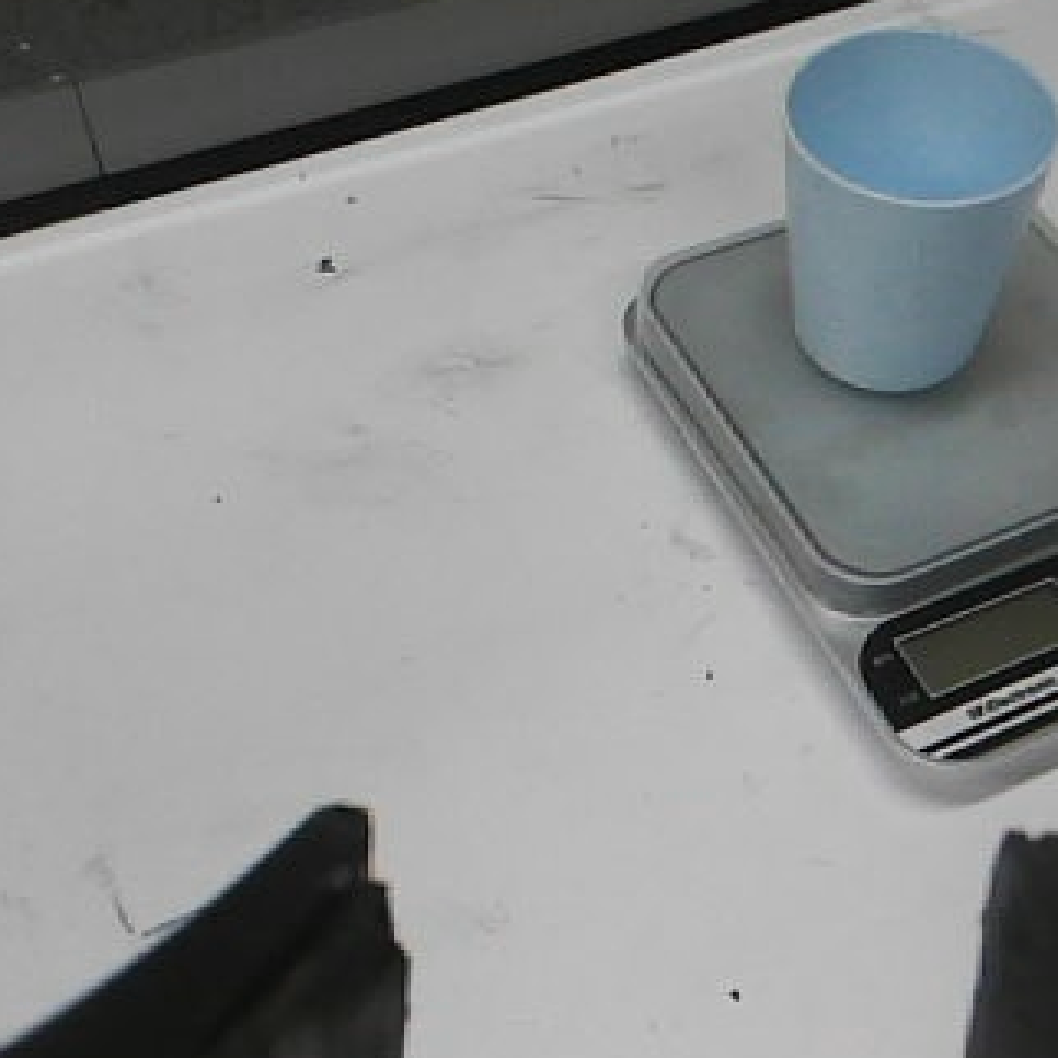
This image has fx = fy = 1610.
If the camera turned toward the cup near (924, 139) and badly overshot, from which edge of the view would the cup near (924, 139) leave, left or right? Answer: left
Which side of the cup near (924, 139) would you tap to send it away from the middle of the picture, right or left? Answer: left
